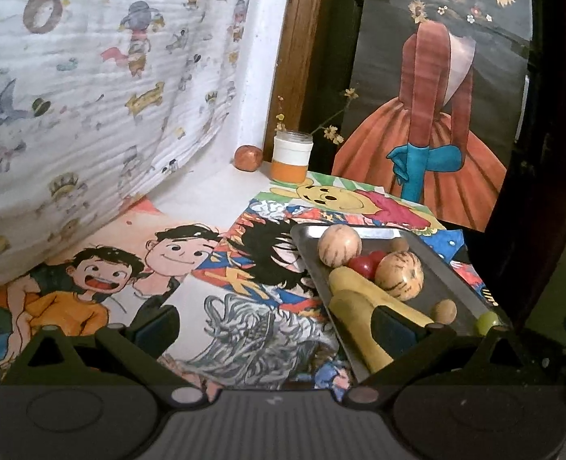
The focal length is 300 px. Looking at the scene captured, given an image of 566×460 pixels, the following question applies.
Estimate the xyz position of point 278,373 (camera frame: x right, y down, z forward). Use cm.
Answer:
(-0.3, 10.2, 19.7)

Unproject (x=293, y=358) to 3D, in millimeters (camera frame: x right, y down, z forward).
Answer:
(8, 97, 213)

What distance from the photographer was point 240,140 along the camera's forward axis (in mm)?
729

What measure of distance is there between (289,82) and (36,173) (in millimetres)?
601

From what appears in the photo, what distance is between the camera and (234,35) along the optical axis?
1.514ft

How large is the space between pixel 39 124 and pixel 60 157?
39 mm

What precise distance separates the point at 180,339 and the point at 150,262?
121 mm

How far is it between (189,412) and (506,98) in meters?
1.110

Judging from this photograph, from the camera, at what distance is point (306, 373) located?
19.9 cm

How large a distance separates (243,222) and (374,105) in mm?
639

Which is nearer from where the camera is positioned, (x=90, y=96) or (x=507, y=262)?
(x=90, y=96)

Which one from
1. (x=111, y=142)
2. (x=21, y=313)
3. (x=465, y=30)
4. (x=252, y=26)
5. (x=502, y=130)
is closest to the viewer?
(x=21, y=313)

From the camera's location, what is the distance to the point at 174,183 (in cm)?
47.9

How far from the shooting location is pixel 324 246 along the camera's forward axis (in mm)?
346

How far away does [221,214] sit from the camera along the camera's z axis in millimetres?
435

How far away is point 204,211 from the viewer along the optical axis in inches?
17.01

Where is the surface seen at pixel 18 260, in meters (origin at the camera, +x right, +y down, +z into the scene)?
(-0.221, 0.025, 0.178)

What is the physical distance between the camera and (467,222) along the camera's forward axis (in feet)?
2.974

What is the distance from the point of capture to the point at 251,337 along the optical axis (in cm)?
22.4

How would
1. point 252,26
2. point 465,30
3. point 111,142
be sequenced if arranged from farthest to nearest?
point 465,30, point 252,26, point 111,142

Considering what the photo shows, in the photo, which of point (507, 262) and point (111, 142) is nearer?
point (111, 142)

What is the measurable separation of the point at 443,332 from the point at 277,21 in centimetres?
74.4

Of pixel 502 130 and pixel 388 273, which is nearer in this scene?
pixel 388 273
